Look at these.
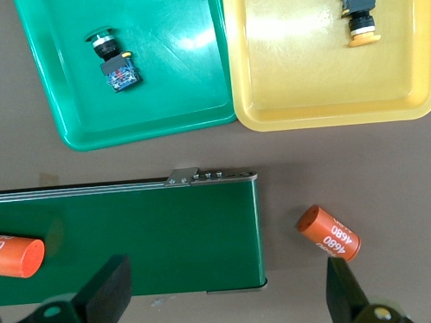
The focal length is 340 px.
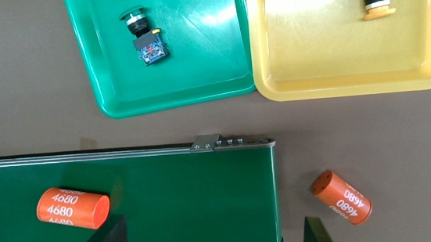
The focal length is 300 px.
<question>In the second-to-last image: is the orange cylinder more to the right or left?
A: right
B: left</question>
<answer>A</answer>
